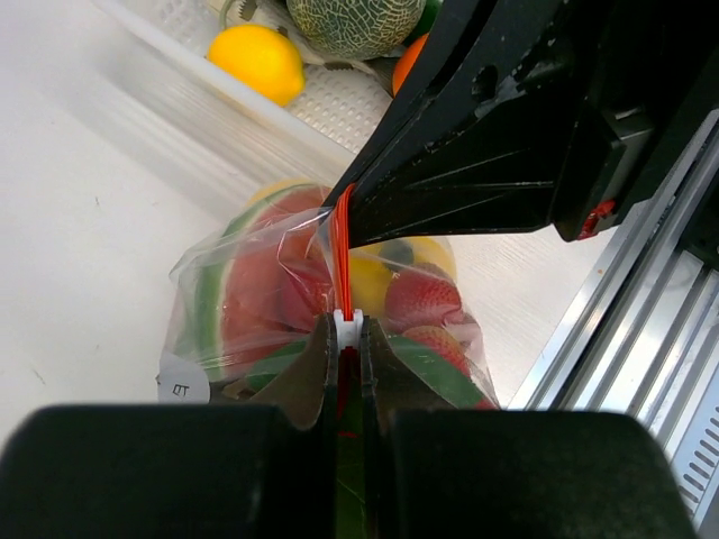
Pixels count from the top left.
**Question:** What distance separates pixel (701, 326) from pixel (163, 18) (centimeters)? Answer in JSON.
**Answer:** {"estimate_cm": 56}

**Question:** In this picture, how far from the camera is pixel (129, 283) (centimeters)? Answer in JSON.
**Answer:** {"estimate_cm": 37}

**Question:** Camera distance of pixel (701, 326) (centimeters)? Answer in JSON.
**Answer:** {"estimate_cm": 39}

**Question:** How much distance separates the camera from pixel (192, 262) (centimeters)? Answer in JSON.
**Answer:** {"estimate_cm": 19}

